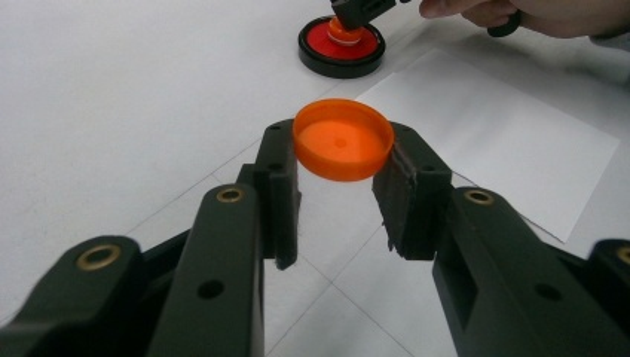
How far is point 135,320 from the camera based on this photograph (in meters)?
0.061

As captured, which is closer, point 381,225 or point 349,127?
point 349,127

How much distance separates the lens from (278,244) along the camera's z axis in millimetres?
88

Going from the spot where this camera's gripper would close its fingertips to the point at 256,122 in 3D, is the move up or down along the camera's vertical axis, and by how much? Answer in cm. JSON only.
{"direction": "up", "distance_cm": 3.2}

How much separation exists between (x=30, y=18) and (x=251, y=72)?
19.9 cm

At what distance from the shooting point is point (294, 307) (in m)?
0.147

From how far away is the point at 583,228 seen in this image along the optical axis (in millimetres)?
179

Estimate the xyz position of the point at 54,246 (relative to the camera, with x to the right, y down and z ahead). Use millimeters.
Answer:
(-127, 33, 156)

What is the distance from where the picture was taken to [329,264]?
0.159 meters

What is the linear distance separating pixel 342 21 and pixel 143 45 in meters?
0.159

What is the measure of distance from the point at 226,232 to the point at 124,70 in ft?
0.753

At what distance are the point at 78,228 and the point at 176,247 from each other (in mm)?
124

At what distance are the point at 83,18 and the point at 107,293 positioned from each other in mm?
316

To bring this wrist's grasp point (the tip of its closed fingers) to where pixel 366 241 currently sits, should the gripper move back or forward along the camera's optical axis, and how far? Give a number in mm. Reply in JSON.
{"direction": "forward", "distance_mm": 60}

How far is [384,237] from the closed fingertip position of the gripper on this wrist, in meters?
0.078

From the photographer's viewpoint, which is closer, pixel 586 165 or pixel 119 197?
pixel 119 197

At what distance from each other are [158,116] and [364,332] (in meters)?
0.180

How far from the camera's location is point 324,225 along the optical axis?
0.172 metres

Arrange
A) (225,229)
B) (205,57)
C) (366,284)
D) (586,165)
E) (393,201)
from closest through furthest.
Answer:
1. (225,229)
2. (393,201)
3. (366,284)
4. (586,165)
5. (205,57)

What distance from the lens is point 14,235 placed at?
0.158m

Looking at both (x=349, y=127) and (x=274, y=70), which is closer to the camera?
(x=349, y=127)

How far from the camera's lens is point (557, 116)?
0.763ft

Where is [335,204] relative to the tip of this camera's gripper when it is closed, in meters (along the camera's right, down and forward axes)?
(0.006, 0.019, 0.072)

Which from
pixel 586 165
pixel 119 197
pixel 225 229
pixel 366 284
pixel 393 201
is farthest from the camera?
pixel 586 165

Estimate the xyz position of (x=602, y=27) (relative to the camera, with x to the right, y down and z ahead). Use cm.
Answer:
(21.4, -11.3, 23.9)

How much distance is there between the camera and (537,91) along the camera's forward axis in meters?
0.249

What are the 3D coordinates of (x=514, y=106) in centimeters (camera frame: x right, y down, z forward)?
(14.8, -5.4, 23.7)
